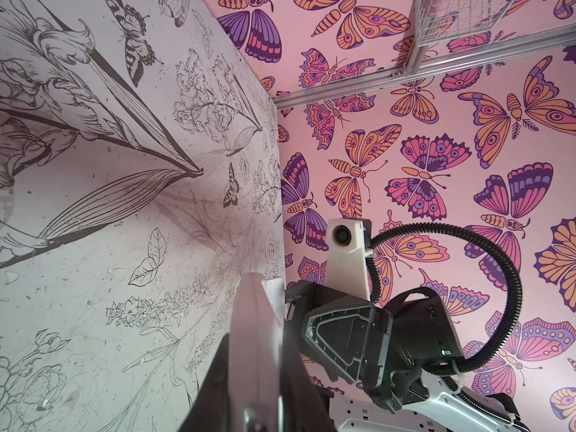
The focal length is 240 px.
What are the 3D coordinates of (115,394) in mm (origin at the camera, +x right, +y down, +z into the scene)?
(-161, 155, 208)

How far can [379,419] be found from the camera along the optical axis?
480 mm

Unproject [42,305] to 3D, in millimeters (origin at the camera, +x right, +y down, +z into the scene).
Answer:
(-180, 61, 156)

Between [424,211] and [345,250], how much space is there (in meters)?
0.601

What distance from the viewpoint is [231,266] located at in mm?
446

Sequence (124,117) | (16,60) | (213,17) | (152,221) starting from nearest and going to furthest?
(16,60) < (124,117) < (152,221) < (213,17)

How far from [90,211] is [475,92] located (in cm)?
92.2

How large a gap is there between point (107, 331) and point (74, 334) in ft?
0.098

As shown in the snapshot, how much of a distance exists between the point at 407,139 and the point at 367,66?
0.762 ft

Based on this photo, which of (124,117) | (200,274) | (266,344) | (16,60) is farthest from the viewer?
(200,274)

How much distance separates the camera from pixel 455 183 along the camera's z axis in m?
0.746

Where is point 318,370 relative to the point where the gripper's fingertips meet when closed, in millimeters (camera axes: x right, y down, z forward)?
(109, 436, 751)

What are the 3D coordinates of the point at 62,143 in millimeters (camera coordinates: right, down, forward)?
(-182, -55, 173)

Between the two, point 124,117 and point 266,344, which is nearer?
point 266,344

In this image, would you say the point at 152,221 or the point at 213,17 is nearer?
the point at 152,221

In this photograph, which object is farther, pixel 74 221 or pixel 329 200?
pixel 329 200

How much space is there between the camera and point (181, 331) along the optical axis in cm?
30.1

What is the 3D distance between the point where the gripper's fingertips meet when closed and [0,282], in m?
0.177

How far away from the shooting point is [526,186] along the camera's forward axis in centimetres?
70.8

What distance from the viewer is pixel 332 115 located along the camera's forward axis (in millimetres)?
830

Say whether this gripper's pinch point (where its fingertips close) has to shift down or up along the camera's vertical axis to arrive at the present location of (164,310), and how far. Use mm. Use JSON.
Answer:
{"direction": "down", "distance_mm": 56}

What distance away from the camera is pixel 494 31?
65.6cm

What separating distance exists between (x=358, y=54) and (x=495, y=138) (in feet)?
1.381

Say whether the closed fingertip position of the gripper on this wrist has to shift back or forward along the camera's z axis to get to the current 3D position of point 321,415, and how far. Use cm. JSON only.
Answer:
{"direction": "back", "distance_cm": 3.2}

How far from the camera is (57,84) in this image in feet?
0.559

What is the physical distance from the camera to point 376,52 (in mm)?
680

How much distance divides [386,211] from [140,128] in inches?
28.09
